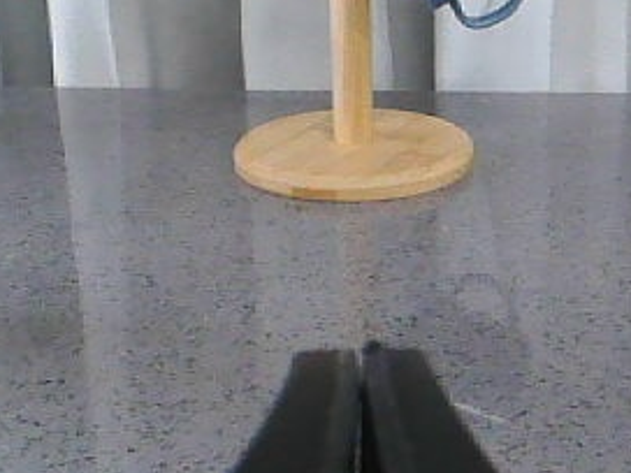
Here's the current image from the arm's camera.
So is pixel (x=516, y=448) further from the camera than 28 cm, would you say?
yep
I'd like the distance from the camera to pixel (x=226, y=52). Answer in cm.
78.8 cm
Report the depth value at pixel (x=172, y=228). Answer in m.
0.540 m
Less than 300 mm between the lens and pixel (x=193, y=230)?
nope
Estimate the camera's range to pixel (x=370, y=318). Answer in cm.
44.2 cm
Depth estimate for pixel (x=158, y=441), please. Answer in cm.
37.0 cm
